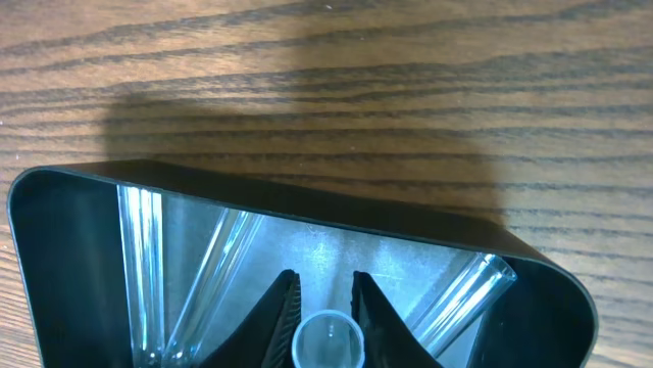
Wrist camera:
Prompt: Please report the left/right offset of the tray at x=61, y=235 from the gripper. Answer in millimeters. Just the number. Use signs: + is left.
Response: 106

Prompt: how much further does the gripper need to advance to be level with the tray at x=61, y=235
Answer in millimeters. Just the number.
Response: 25

